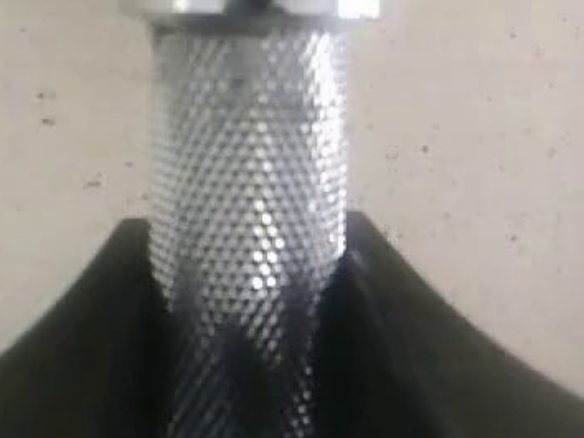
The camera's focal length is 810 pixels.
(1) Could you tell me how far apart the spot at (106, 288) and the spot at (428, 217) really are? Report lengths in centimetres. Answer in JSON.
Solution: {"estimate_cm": 9.0}
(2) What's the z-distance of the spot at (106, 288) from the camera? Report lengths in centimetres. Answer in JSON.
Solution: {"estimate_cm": 9.8}
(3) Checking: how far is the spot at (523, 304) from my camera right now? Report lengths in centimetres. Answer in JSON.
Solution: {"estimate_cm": 18.1}
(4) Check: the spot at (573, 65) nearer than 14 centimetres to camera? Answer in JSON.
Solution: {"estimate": false}
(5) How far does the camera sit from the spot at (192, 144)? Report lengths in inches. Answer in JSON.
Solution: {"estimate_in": 3.7}
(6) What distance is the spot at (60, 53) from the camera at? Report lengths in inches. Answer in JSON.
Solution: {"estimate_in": 5.8}
